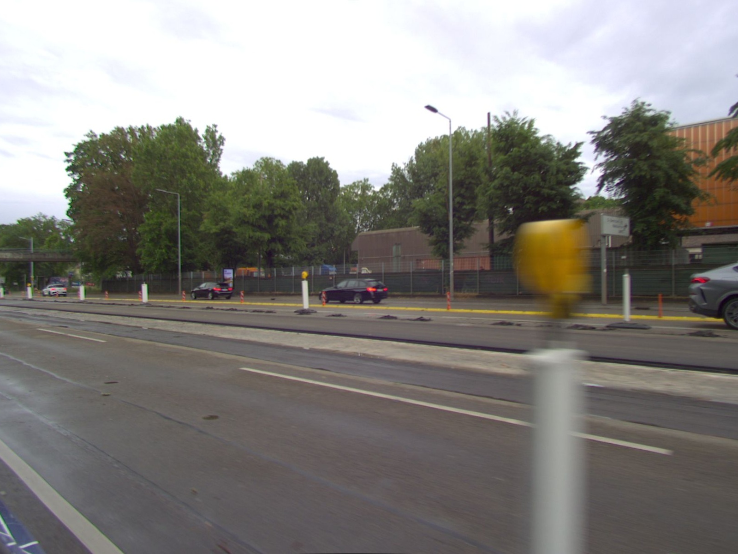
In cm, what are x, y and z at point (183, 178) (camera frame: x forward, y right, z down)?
(5044, -2059, -1056)

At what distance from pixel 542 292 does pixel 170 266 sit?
134ft

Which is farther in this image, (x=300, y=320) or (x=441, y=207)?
(x=441, y=207)

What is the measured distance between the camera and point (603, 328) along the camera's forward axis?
9.36 m

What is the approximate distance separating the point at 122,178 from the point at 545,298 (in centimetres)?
5641

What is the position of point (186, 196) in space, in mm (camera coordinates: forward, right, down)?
(51376, -20584, -8761)

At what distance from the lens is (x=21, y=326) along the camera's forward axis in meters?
13.8

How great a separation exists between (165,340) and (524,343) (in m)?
7.30

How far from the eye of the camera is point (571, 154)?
1249 millimetres

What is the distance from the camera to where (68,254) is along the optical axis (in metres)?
65.7

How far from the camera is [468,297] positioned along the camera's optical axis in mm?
27468

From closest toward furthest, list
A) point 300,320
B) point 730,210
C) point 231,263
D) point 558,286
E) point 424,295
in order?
point 300,320, point 558,286, point 424,295, point 730,210, point 231,263

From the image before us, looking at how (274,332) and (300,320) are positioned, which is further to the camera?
(300,320)

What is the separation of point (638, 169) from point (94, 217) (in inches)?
2337

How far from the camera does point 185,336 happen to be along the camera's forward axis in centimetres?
1042

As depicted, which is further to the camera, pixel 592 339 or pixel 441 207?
pixel 441 207

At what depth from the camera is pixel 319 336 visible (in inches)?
406

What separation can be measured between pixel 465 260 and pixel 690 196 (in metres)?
23.6

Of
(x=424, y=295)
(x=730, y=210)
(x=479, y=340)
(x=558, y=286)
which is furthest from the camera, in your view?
(x=730, y=210)

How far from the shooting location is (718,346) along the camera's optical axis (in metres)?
7.23

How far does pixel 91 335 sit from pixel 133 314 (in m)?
7.95

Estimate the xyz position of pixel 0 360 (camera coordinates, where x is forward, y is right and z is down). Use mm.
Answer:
(7681, -6286, 1380)

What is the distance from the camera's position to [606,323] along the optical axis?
10.2 meters
